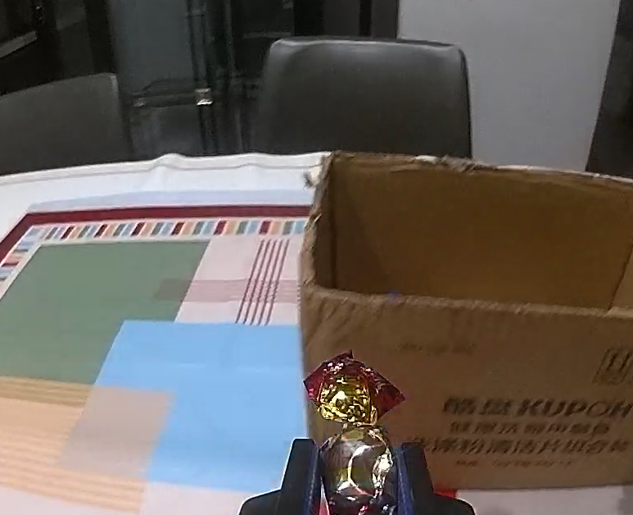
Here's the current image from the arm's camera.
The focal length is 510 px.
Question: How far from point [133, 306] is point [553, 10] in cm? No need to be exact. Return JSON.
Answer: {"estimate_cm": 125}

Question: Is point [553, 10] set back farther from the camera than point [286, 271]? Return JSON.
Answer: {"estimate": true}

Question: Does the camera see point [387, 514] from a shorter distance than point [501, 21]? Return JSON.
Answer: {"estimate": true}

